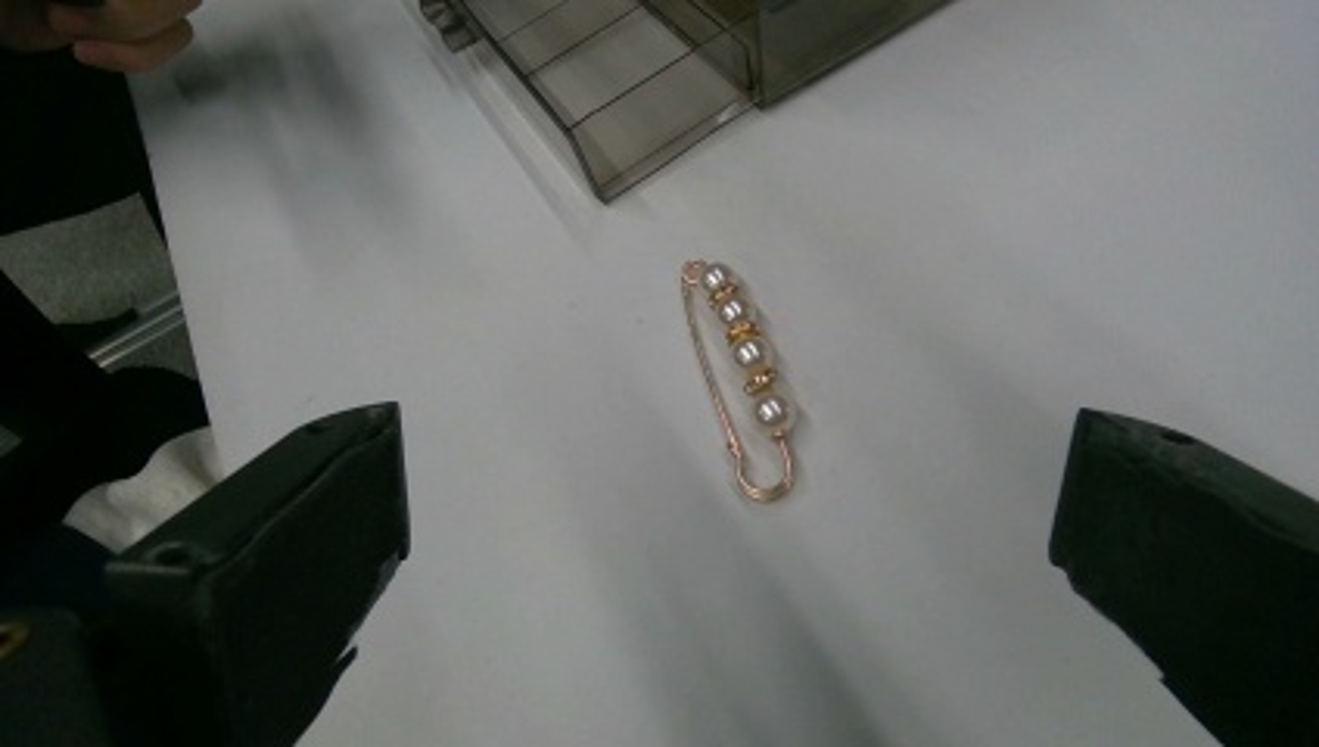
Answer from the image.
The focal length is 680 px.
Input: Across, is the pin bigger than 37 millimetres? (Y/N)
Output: N
